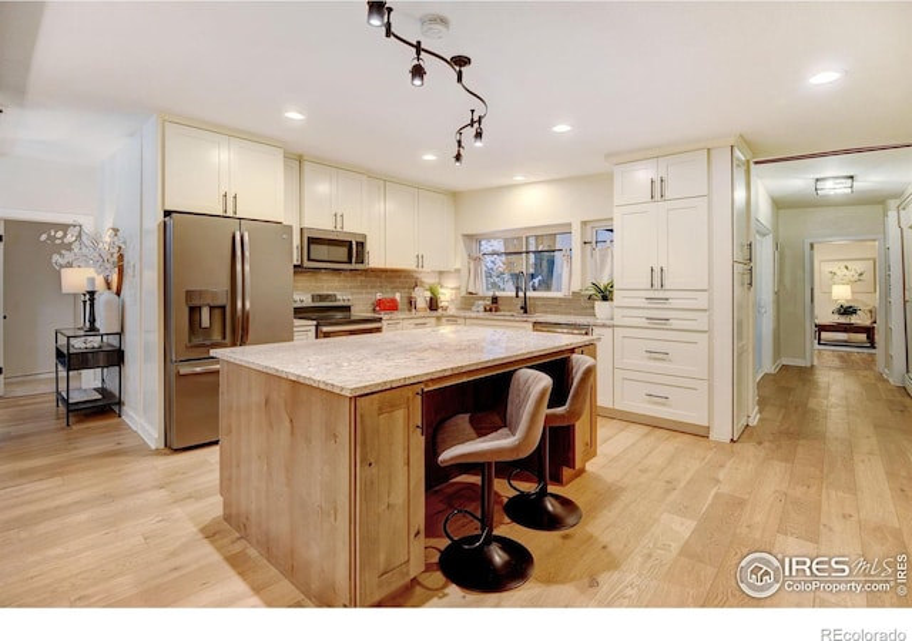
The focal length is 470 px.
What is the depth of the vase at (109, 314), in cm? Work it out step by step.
Edge pixels: (108, 290), (108, 333)
Actual size: about 37.8 cm
Size in the image = 333 - 290 = 43 px
Depth = focal length * actual size / size in the image = 470 * 37.8 / 43 = 413.2 cm
